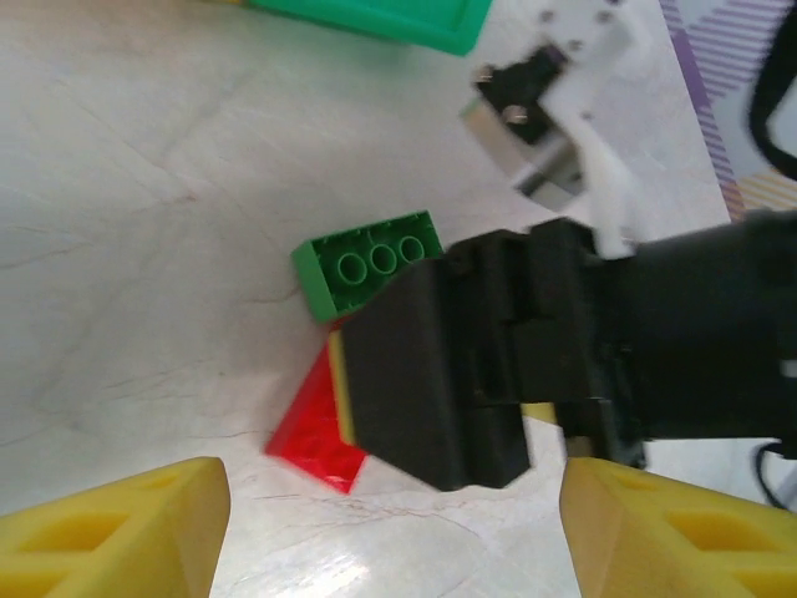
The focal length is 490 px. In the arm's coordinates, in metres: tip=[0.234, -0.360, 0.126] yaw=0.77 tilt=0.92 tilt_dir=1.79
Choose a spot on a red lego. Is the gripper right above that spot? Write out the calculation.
Red lego: at (305, 441)
Going straight down, the gripper lands at: (227, 469)
Offset right in the picture ~ 0.023 m
Offset up in the picture ~ 0.010 m
Picture right, in the arm's axes = (cos(yaw), sin(yaw)) = (cos(0.77), sin(0.77)) = (0.718, 0.696)
Picture up, in the arm's axes = (-sin(yaw), cos(yaw)) = (-0.696, 0.718)
Move = offset right * picture right + offset up * picture up = 0.023 * (0.718, 0.696) + 0.010 * (-0.696, 0.718) = (0.010, 0.023) m
New position = tip + move = (0.234, -0.360) + (0.010, 0.023) = (0.244, -0.337) m
Length of the move = sqrt(0.010**2 + 0.023**2) = 0.025 m
Lined up (within 0.02 m)? 0.025 >= 0.02, so no
